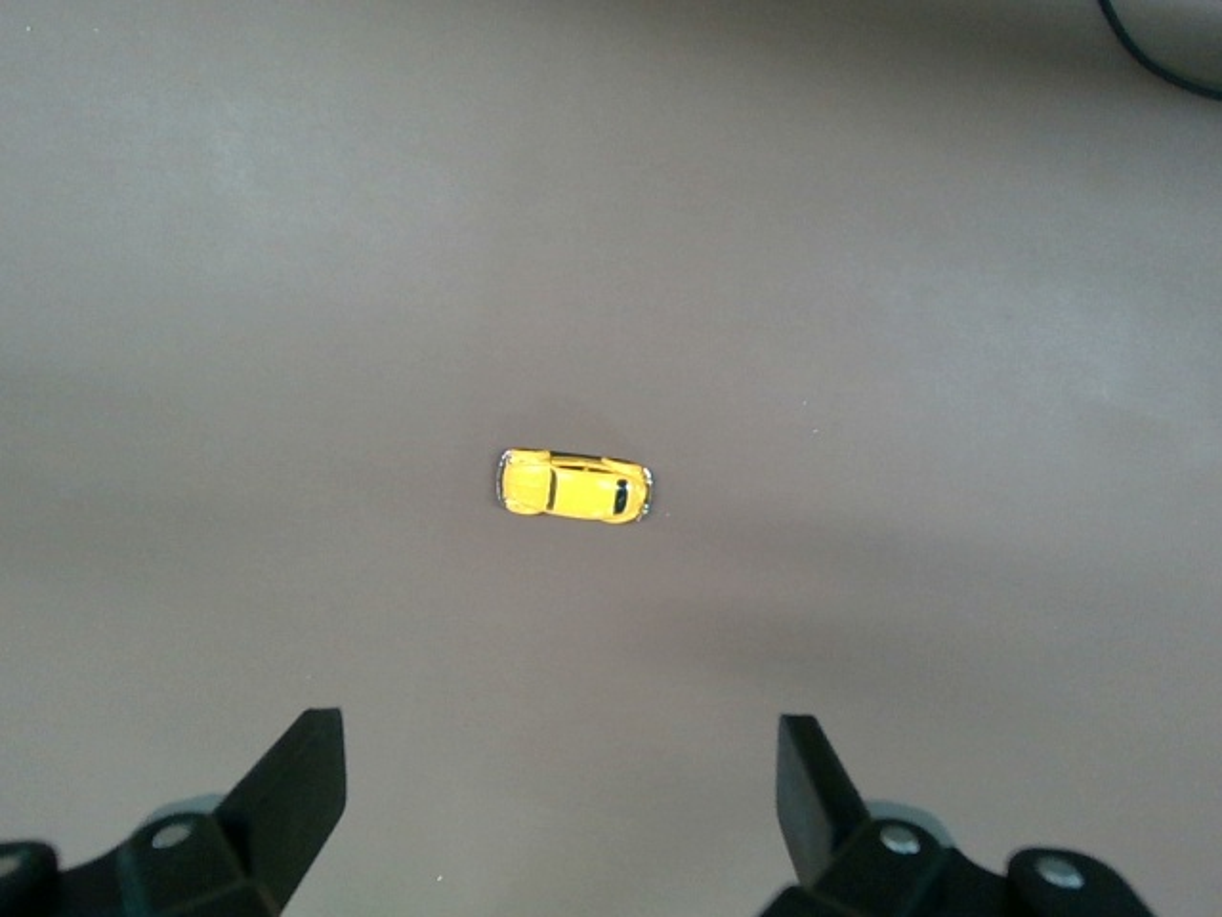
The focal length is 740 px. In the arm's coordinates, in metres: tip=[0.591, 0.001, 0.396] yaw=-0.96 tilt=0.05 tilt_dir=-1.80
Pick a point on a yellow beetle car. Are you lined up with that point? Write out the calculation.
Yellow beetle car: at (569, 486)
Going straight down, the gripper lands at: (578, 465)
Gap right in the image: about -0.007 m
Gap up in the image: about -0.013 m
Image right, in the arm's axes = (cos(yaw), sin(yaw)) = (cos(-0.96), sin(-0.96)) = (0.574, -0.819)
Image up, in the arm's axes = (-sin(yaw), cos(yaw)) = (0.819, 0.574)
Move = gap right * image right + gap up * image up = -0.007 * (0.574, -0.819) + (-0.013) * (0.819, 0.574) = (-0.015, -0.002) m
New position = tip + move = (0.591, 0.001) + (-0.015, -0.002) = (0.576, -0.001) m
Length of the move = sqrt((-0.015)^2 + (-0.002)^2) = 0.015 m
Lined up (within 0.02 m)? 0.015 < 0.02, so yes
